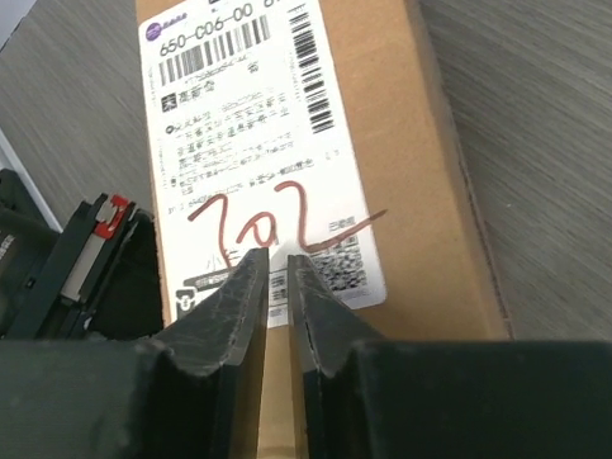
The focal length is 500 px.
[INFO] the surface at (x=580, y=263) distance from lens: 10.4 inches
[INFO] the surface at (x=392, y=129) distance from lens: 5.9 inches
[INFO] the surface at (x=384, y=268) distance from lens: 5.7 inches
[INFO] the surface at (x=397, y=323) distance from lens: 5.5 inches
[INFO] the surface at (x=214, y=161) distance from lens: 6.7 inches
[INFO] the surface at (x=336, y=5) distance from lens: 6.4 inches
